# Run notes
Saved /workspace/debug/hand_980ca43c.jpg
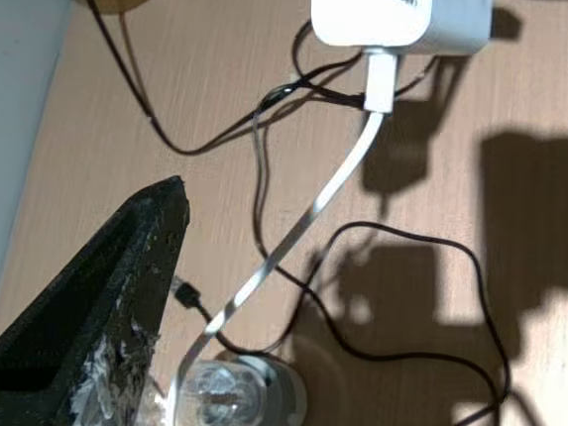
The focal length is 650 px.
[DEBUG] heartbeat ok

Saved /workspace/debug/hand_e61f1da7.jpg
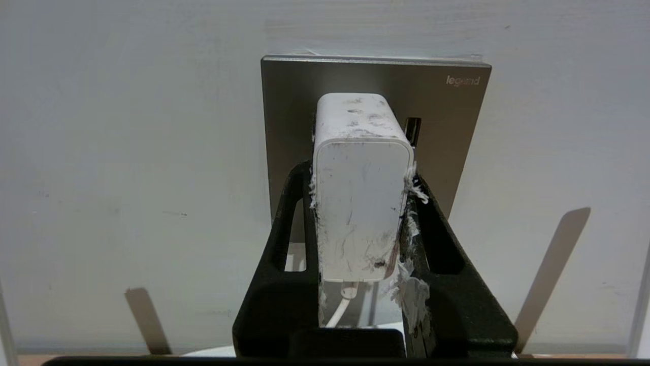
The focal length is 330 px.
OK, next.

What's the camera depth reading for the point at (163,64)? 14.9 cm.
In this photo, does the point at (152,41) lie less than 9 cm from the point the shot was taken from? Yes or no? No.
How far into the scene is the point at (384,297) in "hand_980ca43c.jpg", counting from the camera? 46.5 cm.
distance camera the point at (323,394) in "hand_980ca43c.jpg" 46.6 cm.
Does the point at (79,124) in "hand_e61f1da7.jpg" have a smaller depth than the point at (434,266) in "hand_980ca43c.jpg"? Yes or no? Yes.
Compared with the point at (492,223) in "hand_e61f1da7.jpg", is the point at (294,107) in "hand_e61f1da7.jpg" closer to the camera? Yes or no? Yes.
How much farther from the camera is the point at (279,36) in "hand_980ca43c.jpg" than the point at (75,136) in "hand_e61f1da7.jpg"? 42.2 cm.
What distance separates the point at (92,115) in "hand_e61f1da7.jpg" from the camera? 15.8 cm.
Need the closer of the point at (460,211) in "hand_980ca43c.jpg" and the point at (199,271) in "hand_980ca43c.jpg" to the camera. The point at (460,211) in "hand_980ca43c.jpg".
